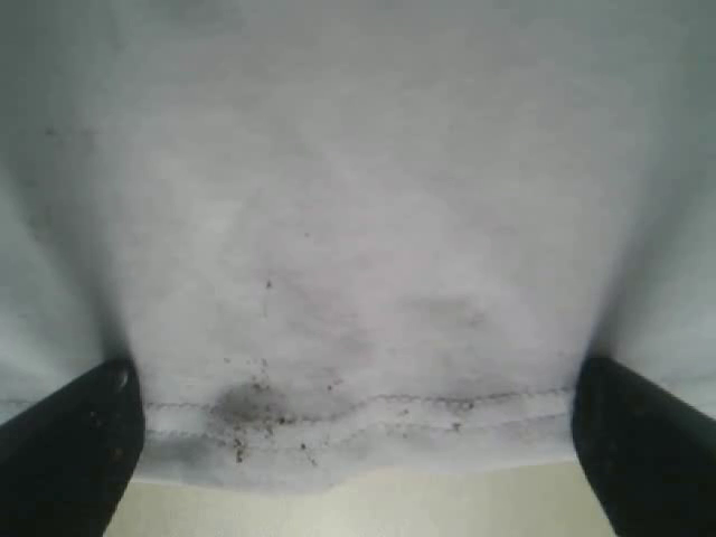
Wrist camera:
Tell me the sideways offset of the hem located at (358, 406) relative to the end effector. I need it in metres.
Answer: Left 0.001 meters.
